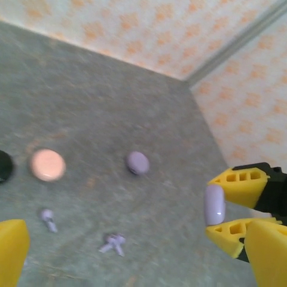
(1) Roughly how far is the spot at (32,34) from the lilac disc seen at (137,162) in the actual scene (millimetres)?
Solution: 344 millimetres.
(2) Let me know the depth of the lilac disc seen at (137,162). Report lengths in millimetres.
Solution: 480 millimetres.
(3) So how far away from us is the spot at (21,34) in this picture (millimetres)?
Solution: 458 millimetres.
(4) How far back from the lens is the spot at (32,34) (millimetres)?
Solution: 480 millimetres.
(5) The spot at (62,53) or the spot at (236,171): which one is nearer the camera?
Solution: The spot at (236,171).
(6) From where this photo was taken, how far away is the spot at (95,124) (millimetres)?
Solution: 477 millimetres.
